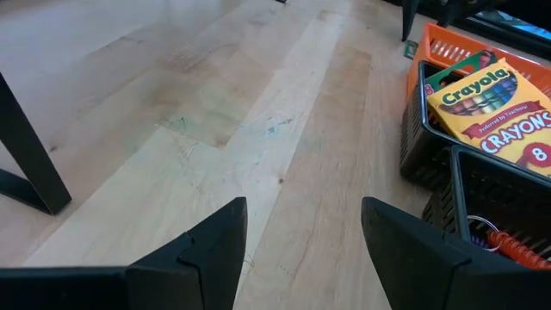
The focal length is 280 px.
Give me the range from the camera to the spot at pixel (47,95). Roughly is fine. 19 cm.
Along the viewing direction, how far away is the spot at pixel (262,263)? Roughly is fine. 15 cm.
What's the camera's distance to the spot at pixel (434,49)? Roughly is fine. 32 cm.
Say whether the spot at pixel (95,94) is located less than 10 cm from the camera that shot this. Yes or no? No.
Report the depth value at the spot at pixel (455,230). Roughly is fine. 13 cm.
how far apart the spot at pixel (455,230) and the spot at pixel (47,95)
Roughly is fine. 26 cm.
